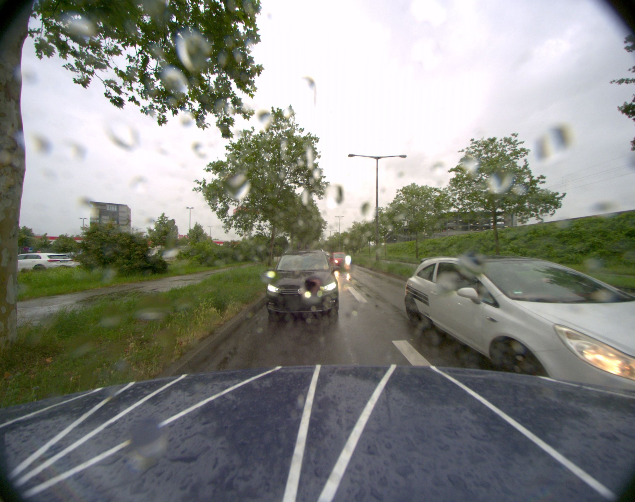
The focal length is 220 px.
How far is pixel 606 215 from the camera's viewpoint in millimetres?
24967

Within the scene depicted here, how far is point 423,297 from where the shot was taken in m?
4.13

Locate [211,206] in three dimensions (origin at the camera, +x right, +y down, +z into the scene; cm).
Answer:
(-653, -285, 1356)

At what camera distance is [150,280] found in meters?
12.8

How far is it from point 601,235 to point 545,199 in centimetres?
1598

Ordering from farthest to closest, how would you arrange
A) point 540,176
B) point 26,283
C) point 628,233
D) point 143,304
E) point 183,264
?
point 628,233, point 183,264, point 540,176, point 26,283, point 143,304

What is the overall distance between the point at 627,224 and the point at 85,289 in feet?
140

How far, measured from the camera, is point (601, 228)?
23.4 metres

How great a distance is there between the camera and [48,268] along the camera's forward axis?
1485 cm

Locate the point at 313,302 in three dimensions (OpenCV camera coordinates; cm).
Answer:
(-11, 108, 491)

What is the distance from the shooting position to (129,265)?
517 inches

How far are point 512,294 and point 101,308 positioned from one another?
355 inches

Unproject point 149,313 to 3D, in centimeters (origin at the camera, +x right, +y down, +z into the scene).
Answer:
(-421, 149, 554)

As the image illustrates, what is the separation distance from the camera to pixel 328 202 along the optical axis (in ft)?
59.1

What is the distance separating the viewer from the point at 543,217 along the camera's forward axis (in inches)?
692

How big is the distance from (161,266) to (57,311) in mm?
12002

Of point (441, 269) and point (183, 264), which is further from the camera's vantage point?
point (183, 264)

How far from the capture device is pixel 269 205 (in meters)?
13.4

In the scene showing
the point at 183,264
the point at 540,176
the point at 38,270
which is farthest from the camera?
the point at 183,264

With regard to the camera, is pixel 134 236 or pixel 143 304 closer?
pixel 143 304

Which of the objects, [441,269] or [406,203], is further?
[406,203]

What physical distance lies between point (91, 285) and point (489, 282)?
50.6 feet

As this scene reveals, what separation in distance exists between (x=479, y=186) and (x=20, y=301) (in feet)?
89.1
